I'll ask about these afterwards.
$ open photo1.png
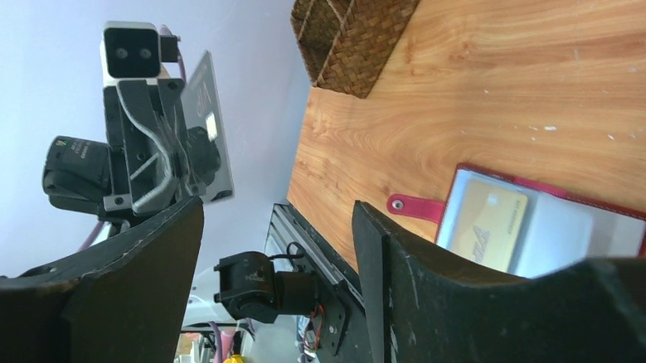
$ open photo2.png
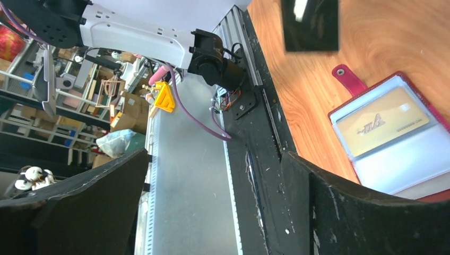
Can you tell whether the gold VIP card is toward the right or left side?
right
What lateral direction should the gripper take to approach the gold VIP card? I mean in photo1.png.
right
